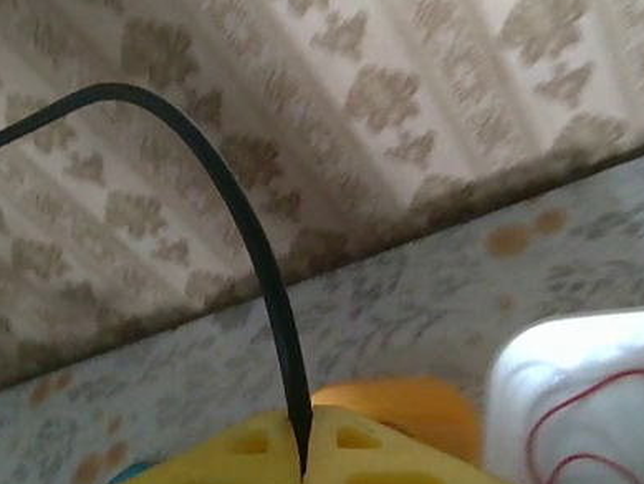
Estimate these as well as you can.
Q1. Depth to point (326, 166), please.
A1. 611 mm.

Q2. Which one is deeper in the image, point (641, 450) or point (262, 78)?
A2. I think point (262, 78).

Q3. Give an estimate of the distance between point (461, 72) and point (300, 415).
A3. Estimated: 493 mm.

Q4. Estimate depth: point (591, 261).
A4. Somewhere near 546 mm.

Q5. how far is it point (326, 166) to point (641, 450)
A5. Straight line: 338 mm.

